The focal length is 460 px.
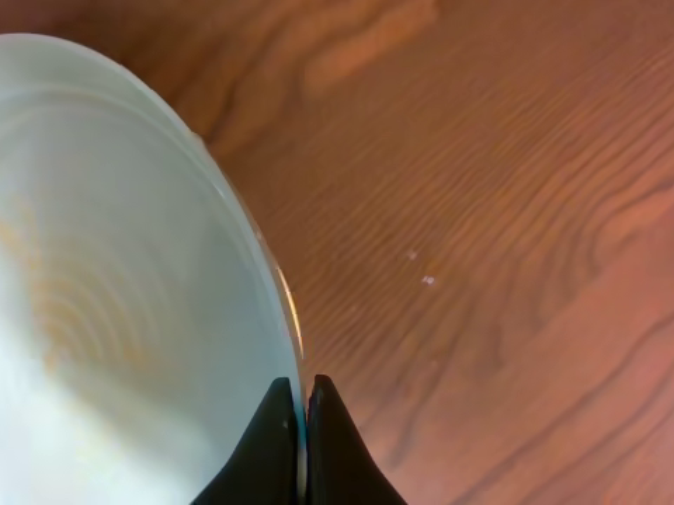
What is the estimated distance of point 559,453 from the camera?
262 mm

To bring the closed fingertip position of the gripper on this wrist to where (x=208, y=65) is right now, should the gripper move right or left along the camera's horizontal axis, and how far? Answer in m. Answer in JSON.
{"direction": "left", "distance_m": 0.055}

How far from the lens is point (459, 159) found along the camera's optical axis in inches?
10.36

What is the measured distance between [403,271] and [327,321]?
49mm

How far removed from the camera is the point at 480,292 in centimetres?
25.7

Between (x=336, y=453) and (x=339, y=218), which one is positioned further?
(x=339, y=218)

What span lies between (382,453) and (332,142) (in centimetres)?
15.9

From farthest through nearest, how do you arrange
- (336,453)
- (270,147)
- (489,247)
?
(489,247) → (270,147) → (336,453)

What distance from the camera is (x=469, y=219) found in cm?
26.1

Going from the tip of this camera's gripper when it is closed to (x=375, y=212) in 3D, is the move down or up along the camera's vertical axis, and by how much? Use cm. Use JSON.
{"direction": "up", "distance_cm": 5.5}

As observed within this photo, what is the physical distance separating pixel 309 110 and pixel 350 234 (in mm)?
69

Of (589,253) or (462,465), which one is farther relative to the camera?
(589,253)

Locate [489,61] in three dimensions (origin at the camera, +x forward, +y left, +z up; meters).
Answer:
(0.279, -0.090, 0.114)

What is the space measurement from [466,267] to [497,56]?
131mm

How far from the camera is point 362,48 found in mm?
252

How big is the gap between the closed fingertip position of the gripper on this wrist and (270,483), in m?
0.038

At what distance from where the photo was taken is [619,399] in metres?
0.281

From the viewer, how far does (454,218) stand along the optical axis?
0.844 feet

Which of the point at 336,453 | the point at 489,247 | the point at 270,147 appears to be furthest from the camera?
the point at 489,247

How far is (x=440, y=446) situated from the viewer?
23.7cm

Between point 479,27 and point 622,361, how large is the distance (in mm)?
217

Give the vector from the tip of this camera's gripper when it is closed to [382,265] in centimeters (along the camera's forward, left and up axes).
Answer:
(14.5, -3.2, 2.7)

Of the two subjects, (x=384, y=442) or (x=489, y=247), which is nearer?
(x=384, y=442)

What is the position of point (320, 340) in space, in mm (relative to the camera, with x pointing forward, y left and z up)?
(223, 8, -43)

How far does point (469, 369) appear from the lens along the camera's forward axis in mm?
249

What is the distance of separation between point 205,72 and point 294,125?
5.1 centimetres

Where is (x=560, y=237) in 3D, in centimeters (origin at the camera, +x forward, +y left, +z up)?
(28.1, -13.2, 0.9)
